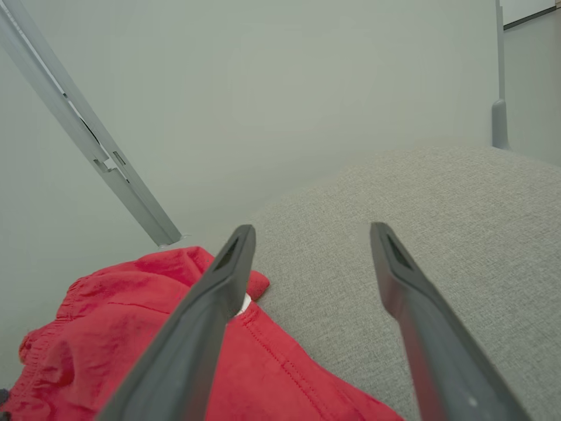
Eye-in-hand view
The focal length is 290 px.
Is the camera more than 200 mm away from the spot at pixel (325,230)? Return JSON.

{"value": true}

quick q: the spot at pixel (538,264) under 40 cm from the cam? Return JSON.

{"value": true}

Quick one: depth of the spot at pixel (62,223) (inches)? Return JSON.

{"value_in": 29.4}

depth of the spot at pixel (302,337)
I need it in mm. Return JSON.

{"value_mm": 226}

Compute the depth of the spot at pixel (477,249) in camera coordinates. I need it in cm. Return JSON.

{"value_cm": 22.8}

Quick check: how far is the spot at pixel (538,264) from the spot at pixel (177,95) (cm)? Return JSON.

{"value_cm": 68.5}

